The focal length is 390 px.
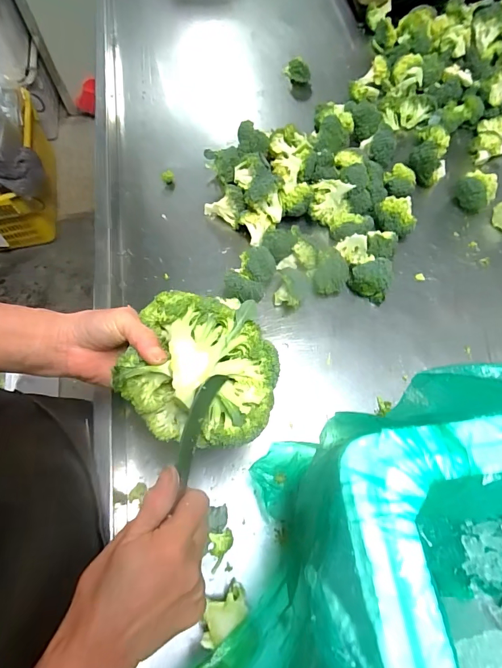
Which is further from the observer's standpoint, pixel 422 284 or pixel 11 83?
pixel 11 83

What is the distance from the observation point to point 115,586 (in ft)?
0.843

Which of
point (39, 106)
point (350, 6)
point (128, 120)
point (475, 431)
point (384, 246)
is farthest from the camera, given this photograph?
point (39, 106)

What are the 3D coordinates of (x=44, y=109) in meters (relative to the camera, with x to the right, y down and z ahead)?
(-0.835, -0.909, 1.570)

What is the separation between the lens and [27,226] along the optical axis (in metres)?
1.425

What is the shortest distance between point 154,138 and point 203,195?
0.176m

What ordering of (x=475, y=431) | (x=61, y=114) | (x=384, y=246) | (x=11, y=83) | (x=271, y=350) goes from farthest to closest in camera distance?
(x=61, y=114) → (x=11, y=83) → (x=384, y=246) → (x=271, y=350) → (x=475, y=431)

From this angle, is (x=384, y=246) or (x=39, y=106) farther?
(x=39, y=106)

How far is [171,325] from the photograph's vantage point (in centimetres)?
32.5

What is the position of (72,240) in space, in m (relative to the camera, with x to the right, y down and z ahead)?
(-0.727, -0.381, 1.584)

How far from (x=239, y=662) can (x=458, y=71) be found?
0.886 meters

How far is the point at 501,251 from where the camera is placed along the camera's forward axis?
1.857ft

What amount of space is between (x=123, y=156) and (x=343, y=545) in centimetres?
67.9

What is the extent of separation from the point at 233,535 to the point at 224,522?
1.7cm

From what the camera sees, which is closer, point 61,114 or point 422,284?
point 422,284

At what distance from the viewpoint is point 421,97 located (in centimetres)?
66.4

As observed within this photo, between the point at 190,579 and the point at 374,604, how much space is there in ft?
0.455

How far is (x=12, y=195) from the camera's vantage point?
1.274 metres

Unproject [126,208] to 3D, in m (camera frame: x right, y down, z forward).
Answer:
(-0.202, -0.204, 0.632)

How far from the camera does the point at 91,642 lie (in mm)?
242

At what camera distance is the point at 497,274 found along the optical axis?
0.551 meters

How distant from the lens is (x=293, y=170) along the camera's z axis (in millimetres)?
578

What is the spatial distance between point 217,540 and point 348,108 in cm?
66.2
